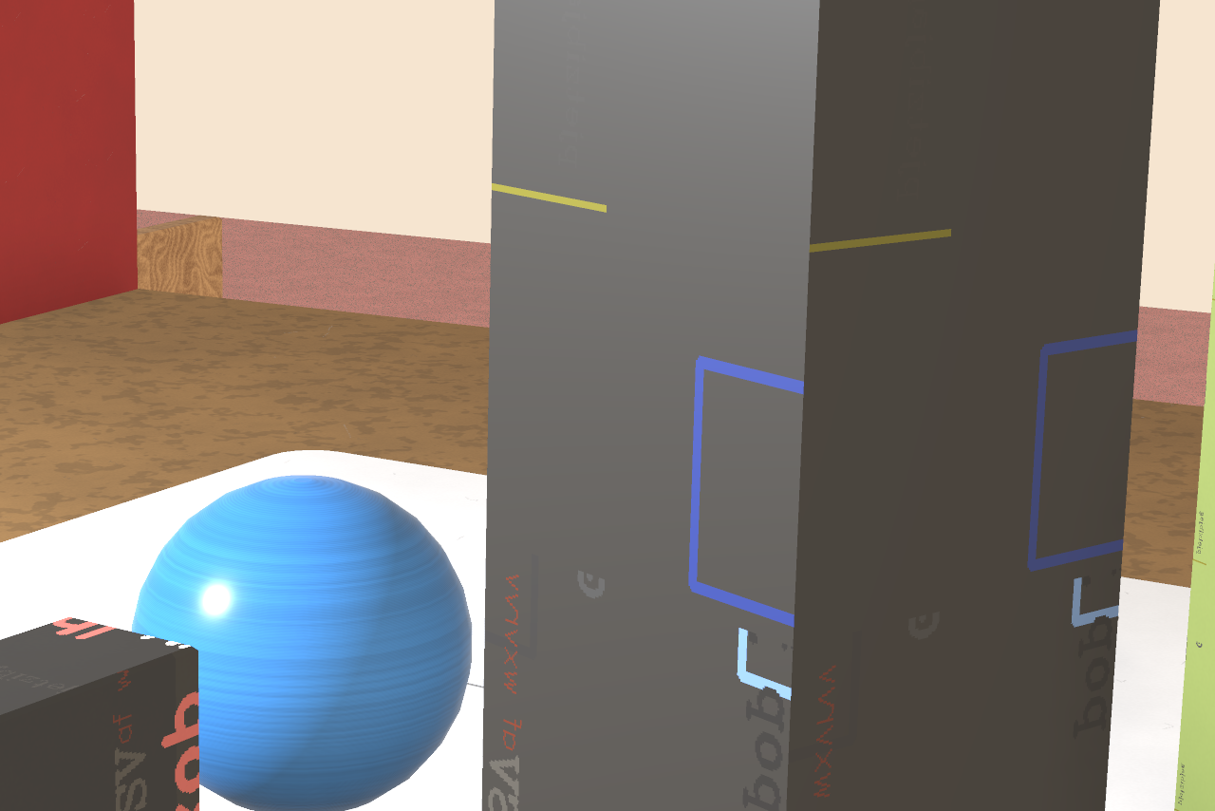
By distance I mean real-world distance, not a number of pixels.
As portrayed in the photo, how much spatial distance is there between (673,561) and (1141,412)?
2.065ft

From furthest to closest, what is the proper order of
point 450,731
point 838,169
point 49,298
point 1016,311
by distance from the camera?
point 49,298, point 450,731, point 1016,311, point 838,169

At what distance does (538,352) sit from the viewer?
392 mm

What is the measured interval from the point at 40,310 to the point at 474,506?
37.5 cm

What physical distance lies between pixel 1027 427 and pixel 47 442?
563mm

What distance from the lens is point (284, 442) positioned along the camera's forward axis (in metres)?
0.896

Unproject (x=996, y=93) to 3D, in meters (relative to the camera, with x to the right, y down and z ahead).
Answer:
(0.053, -0.042, 0.363)

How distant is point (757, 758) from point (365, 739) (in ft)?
0.589

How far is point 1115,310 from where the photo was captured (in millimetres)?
388

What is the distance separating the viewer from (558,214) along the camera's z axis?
385 mm

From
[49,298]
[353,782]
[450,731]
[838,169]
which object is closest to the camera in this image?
[838,169]

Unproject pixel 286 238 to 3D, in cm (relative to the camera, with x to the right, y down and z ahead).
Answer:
(-66.8, -34.6, 558.3)

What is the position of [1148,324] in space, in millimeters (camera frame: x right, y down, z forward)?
(979, -147, 4863)

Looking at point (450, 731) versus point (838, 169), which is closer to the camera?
point (838, 169)

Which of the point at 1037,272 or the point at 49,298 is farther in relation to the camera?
the point at 49,298

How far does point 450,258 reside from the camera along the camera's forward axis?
5.385 metres

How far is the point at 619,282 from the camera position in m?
0.376

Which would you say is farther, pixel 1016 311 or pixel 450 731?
pixel 450 731

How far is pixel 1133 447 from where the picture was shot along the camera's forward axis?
0.919 metres

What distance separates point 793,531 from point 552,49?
7.9 centimetres

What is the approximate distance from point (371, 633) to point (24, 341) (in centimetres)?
56.1

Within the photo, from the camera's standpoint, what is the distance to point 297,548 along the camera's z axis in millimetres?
530

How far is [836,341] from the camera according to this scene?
1.155ft
